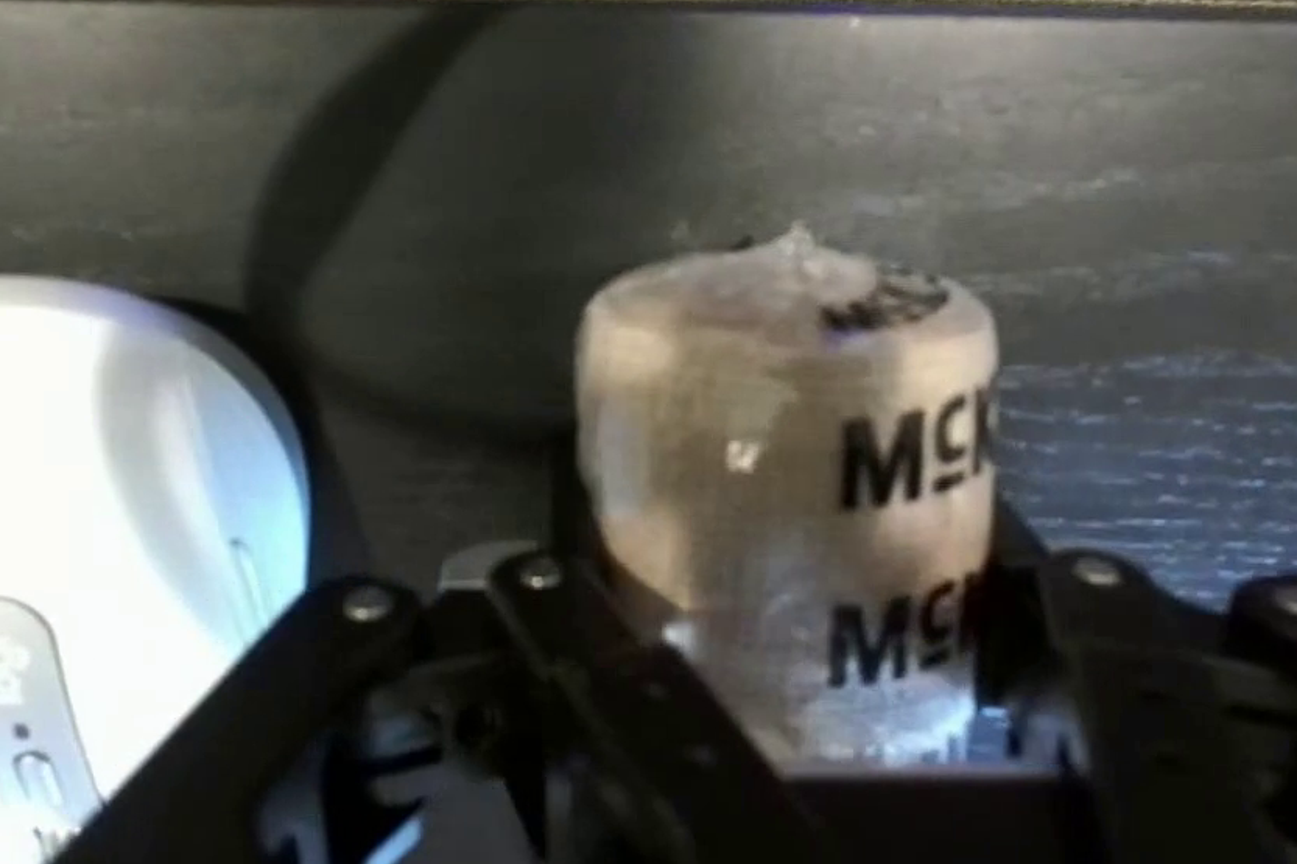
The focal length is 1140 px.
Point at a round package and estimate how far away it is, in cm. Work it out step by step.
Position in the image: (777, 419)
Edges: (584, 488), (995, 498)
Size in the image = √((995 - 584)² + (498 - 488)²) = 411 px
Actual size ≈ 4.8 cm
Depth = focal length × actual size / size in the image = 1140 × 4.8 / 411 = 13.3 cm
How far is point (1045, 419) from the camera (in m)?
0.17
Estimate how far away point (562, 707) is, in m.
0.10
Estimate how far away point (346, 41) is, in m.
0.15
